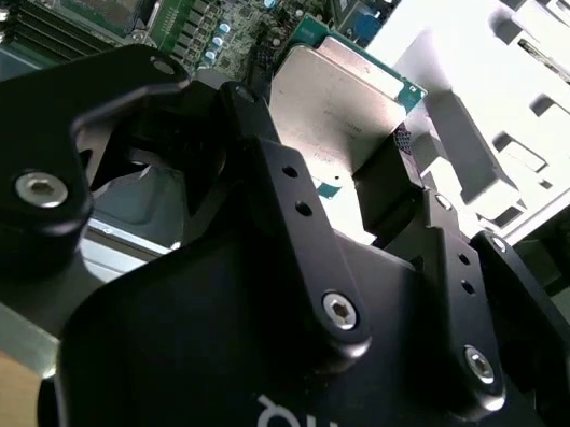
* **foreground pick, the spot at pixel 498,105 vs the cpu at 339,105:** the cpu at 339,105
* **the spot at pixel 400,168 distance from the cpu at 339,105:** 3.0 centimeters
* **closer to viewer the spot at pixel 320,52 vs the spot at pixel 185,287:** the spot at pixel 185,287
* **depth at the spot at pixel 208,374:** 6.0 centimeters
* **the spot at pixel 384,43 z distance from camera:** 19.8 centimeters
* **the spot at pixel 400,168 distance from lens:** 14.4 centimeters
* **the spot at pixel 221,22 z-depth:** 33.7 centimeters
